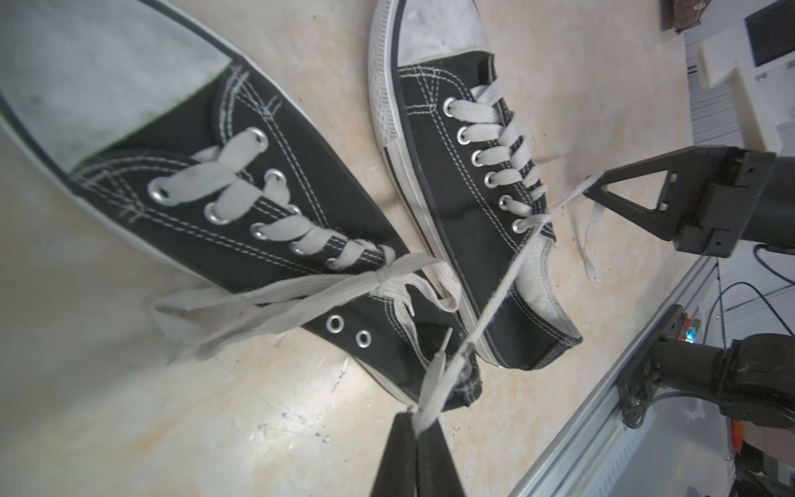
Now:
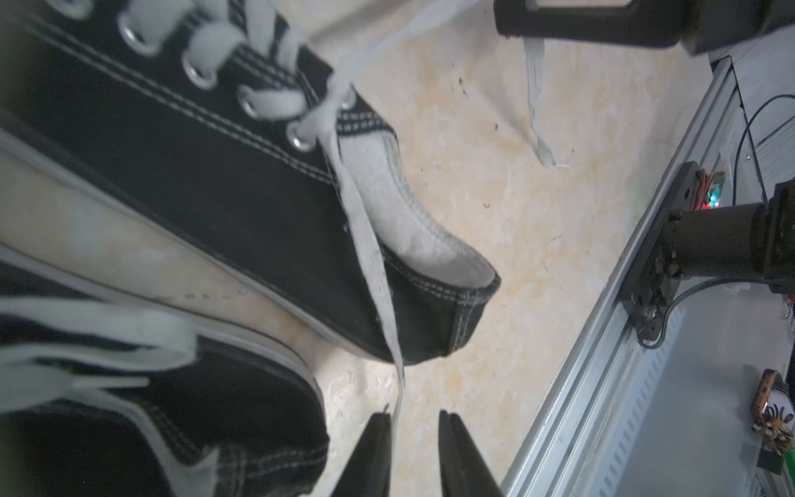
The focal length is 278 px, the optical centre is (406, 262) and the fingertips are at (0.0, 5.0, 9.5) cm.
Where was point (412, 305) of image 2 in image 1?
[521, 332]
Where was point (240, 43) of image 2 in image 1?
[520, 181]
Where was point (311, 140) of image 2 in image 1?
[523, 229]
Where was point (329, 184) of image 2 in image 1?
[514, 251]
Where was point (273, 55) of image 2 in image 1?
[530, 190]
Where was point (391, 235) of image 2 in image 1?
[526, 289]
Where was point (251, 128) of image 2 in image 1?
[497, 213]
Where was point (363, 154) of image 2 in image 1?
[534, 243]
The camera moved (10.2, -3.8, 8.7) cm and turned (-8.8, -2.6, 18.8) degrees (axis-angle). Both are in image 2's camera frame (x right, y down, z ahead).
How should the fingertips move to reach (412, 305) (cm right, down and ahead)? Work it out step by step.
Same point in image 1: (521, 332)
Lens distortion: small
With the camera's turn undone = (521, 332) rotated by (8.8, 2.6, -18.8) degrees = (544, 247)
Shift in x = 544 − 412 = 132 px
Pixels from centre = 544 − 406 = 138 px
Depth = (focal length × move right − pixels from centre × move ahead) / shift = (278 × 10.2 − 138 × 8.7) / 132 = (2835.6 − 1200.6) / 132 = 1635 / 132 = 12.4 cm
Right of the camera = (x − centre x) × depth / focal length = (412 − 406) × 12.4 / 278 = 0.3 cm
Down from the camera = (y − centre y) × depth / focal length = (305 − 262) × 12.4 / 278 = 1.9 cm
Offset = (right, down, depth) − fingertips = (0.3, 1.9, 12.4) − (0.0, 5.0, 9.5) = (0.3, -3.1, 2.9) cm
Is that point where the fingertips would close? no
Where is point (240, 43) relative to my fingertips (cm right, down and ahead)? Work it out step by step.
Same point in image 1: (520, 181)
Lens distortion: small
With the camera's turn undone = (520, 181) rotated by (8.8, 2.6, -18.8) degrees = (501, 92)
Shift in x = 501 − 240 = 261 px
Pixels from centre = 501 − 406 = 95 px
Depth = (focal length × move right − pixels from centre × move ahead) / shift = (278 × 10.2 − 95 × 8.7) / 261 = (2835.6 − 826.5) / 261 = 2009.1 / 261 = 7.7 cm
Right of the camera ≈ -4.6 cm
Down from the camera ≈ -5.7 cm
Offset = (right, down, depth) − fingertips = (-4.6, -5.7, 7.7) − (0.0, 5.0, 9.5) = (-4.6, -10.7, -1.8) cm
Is that point where the fingertips would close? no
